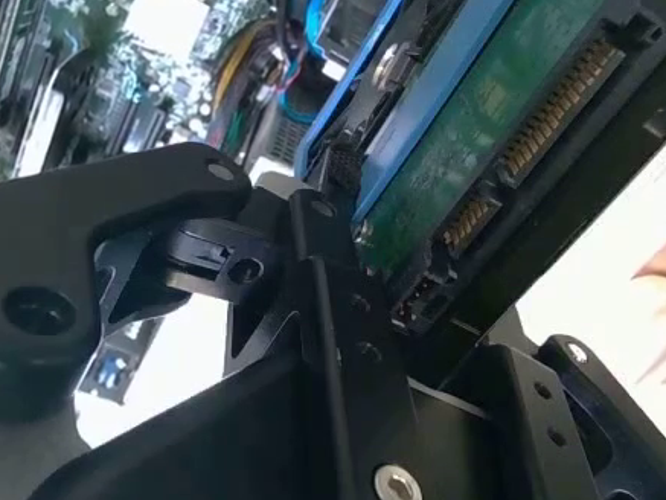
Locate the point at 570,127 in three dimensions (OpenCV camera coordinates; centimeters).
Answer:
(3.5, -1.8, 8.7)

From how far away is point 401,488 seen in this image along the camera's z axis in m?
0.065

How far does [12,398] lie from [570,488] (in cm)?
6.7

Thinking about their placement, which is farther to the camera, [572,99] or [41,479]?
[572,99]

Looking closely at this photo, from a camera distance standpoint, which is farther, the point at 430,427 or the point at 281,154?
the point at 281,154

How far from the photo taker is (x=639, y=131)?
0.273ft

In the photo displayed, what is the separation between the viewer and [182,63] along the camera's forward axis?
0.419 m

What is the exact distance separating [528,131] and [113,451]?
72 millimetres

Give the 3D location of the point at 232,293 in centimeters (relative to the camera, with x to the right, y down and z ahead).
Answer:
(-1.8, 0.8, 10.9)

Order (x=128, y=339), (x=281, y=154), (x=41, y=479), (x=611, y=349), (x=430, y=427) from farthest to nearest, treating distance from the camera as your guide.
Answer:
(x=611, y=349), (x=128, y=339), (x=281, y=154), (x=430, y=427), (x=41, y=479)

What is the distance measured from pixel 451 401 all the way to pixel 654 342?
0.593 metres

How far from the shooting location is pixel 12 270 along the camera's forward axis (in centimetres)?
6.9

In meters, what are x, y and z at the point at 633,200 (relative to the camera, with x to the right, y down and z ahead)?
(0.254, -0.042, 0.497)

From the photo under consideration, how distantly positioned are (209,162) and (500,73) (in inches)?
2.11

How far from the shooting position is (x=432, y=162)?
0.113 m

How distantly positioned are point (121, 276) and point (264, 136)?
247mm

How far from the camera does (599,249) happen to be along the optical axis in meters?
0.526

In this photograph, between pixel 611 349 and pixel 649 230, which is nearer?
pixel 649 230

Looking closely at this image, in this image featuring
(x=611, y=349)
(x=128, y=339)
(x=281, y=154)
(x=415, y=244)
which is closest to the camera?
(x=415, y=244)

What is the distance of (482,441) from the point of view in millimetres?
88

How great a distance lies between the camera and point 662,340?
23.43 inches

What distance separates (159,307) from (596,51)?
80mm

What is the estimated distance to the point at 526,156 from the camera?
93mm
